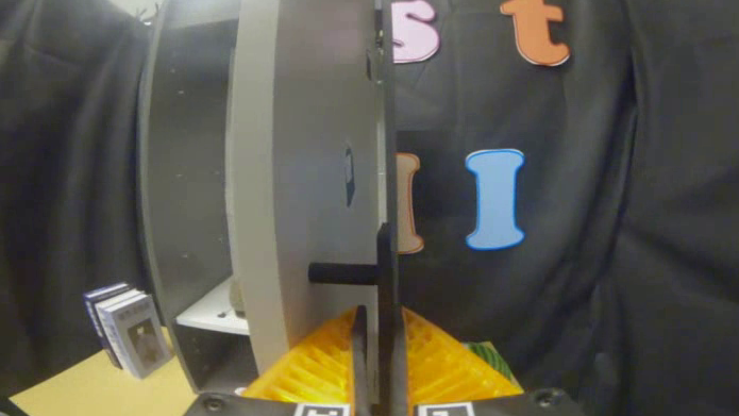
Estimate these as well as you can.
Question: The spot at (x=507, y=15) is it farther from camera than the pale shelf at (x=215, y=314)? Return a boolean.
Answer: True

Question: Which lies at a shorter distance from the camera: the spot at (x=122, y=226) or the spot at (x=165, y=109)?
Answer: spot at (x=165, y=109)

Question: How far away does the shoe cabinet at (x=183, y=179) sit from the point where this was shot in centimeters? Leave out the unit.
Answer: 54.2

